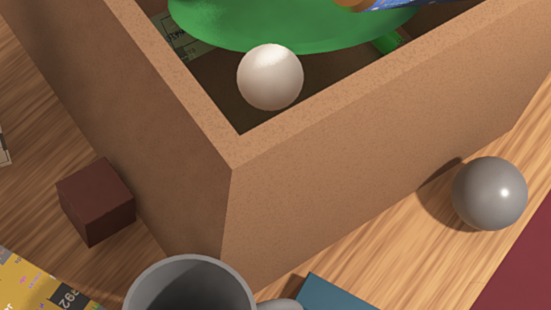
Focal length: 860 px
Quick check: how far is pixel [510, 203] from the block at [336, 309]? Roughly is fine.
6 inches
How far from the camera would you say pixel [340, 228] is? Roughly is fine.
25 inches
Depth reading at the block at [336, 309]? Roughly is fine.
24 inches
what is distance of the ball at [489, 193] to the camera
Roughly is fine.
24 inches
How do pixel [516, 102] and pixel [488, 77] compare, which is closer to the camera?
Pixel [488, 77]
